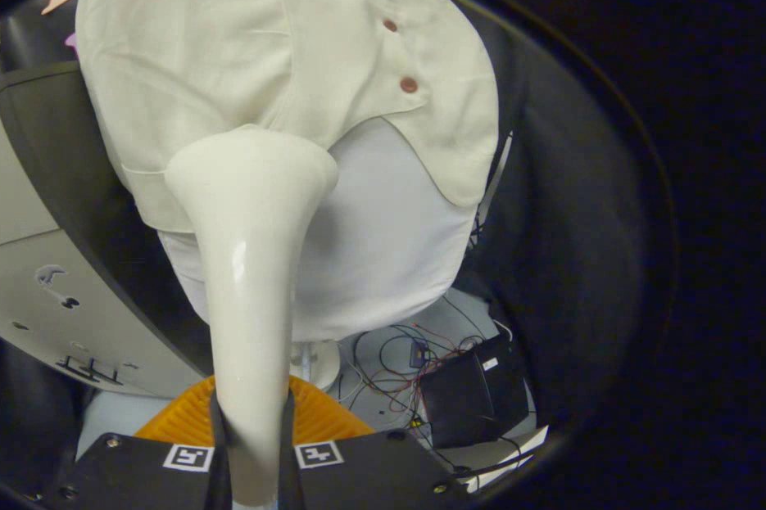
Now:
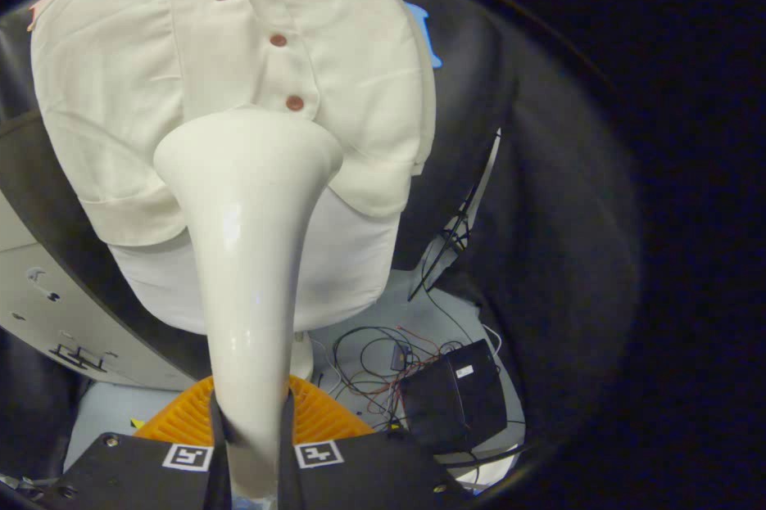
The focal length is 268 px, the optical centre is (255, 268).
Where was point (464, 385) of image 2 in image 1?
[489, 378]
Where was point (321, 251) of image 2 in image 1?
[415, 242]
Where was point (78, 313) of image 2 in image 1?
[94, 322]
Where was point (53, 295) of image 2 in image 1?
[70, 301]
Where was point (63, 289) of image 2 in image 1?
[82, 292]
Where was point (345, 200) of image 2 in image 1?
[440, 190]
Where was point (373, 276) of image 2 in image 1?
[447, 267]
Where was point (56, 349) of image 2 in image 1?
[65, 362]
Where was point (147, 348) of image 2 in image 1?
[177, 357]
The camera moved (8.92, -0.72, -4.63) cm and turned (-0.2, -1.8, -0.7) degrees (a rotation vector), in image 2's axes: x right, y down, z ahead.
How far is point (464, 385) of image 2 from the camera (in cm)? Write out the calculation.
Same point in image 1: (489, 378)
Lens distortion: too large to triangulate
Depth ≈ 42.4 cm
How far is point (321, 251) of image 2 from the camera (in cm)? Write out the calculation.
Same point in image 1: (415, 242)
Lens distortion: too large to triangulate
Depth ≈ 25.6 cm
